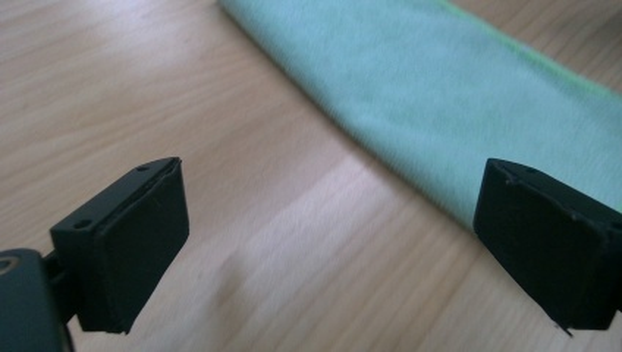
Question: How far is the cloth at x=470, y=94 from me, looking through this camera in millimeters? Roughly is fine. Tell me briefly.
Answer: 179 mm from the camera.

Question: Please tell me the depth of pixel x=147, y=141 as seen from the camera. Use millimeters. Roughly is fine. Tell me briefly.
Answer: Around 159 mm.

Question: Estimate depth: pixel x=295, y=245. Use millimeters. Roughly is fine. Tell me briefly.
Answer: Maybe 137 mm.

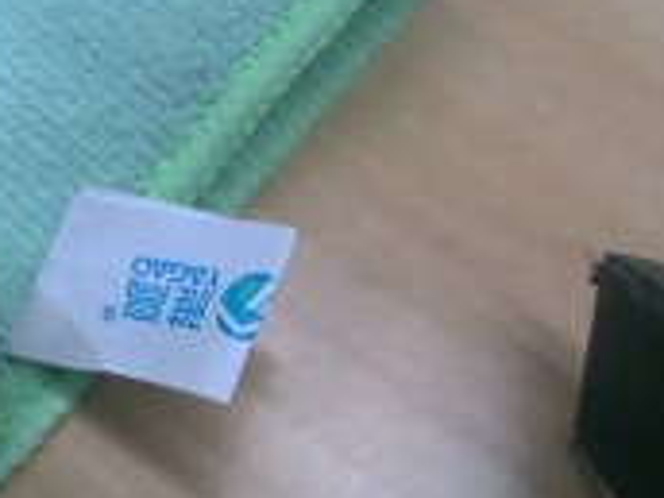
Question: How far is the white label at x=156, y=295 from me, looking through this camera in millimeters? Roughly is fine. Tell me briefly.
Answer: 87 mm from the camera.

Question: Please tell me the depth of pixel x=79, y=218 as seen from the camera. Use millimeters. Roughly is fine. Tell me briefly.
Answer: Around 90 mm.

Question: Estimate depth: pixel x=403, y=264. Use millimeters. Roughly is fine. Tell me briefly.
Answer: Maybe 115 mm.

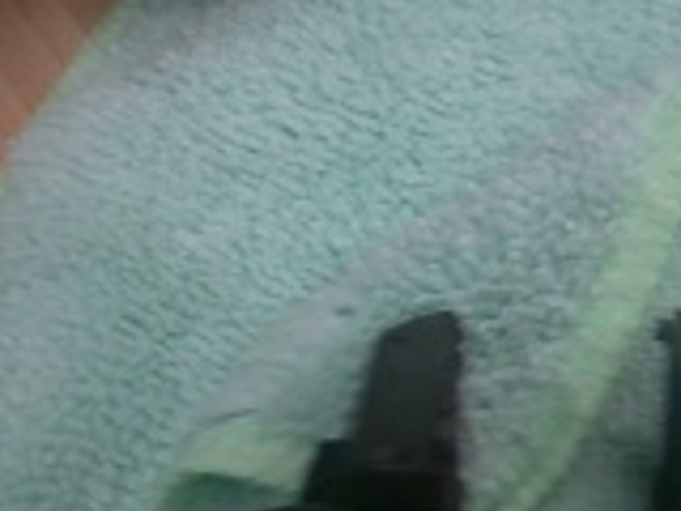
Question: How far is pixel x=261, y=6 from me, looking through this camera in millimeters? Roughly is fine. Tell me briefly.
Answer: 153 mm from the camera.

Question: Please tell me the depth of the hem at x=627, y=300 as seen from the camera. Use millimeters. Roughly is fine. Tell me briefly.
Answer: Around 97 mm.

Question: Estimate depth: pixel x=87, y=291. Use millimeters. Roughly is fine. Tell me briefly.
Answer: Maybe 137 mm.

